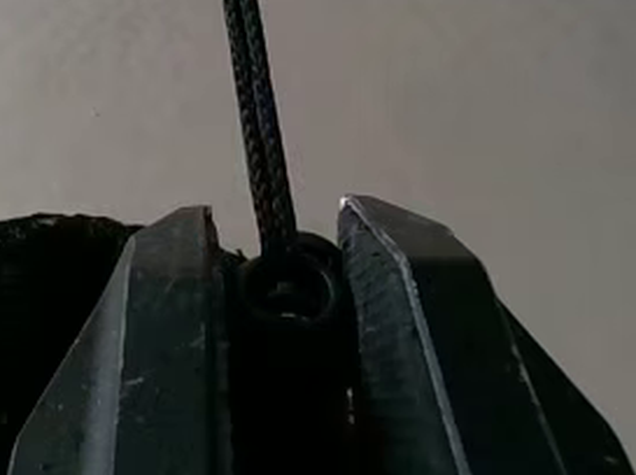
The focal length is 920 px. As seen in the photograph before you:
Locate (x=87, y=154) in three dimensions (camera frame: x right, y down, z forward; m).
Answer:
(-0.041, -0.015, 0.160)

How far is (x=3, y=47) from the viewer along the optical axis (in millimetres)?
169

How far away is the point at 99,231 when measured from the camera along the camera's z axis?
4.52 inches

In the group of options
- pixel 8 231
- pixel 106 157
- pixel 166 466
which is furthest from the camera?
pixel 106 157

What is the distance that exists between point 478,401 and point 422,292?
0.011 m

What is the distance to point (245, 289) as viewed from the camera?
0.286ft

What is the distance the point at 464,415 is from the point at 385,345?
0.039ft

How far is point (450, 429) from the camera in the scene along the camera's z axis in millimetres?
63

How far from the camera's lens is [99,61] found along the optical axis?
6.72 inches

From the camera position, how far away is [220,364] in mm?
67

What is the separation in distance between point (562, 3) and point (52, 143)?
10.8 cm

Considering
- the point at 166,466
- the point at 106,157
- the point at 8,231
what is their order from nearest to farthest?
the point at 166,466 → the point at 8,231 → the point at 106,157

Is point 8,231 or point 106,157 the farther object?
point 106,157

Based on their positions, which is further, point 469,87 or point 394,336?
point 469,87

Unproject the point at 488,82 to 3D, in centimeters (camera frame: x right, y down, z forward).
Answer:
(3.2, -3.0, 18.0)

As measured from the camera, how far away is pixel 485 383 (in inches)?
2.60

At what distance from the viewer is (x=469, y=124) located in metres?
0.173

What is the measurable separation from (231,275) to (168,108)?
0.087 meters

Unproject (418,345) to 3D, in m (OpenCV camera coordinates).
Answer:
(0.007, 0.008, 0.069)

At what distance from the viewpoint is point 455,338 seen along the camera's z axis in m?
0.069

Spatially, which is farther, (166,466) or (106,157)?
(106,157)

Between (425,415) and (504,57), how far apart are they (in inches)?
5.14
